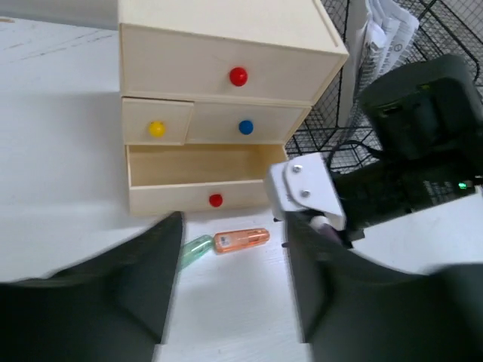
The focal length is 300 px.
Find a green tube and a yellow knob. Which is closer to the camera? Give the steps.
Green tube: pixel (197, 248), depth: about 40.5 cm
Yellow knob: pixel (156, 127), depth: about 33.5 cm
Comparison: 33.5 < 40.5
Closer to the camera: yellow knob
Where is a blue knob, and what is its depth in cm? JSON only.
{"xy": [245, 126], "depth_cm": 37.6}
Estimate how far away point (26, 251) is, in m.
0.34
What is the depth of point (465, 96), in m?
0.19
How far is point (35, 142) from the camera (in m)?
0.41
